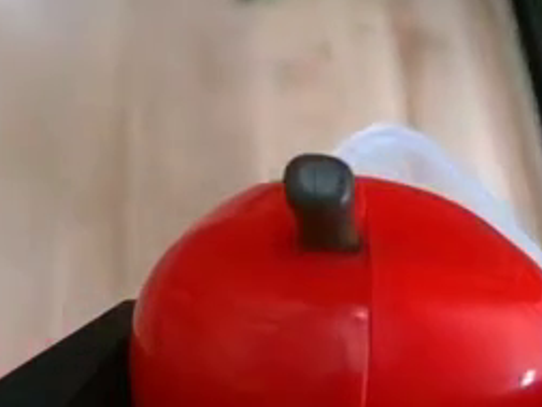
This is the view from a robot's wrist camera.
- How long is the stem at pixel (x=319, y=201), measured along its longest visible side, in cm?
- 1.1 centimetres
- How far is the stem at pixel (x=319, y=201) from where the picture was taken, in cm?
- 7.9 centimetres
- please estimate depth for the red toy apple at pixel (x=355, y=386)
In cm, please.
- 7.5 centimetres
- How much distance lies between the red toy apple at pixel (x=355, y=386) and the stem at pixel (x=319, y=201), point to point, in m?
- 0.021 metres
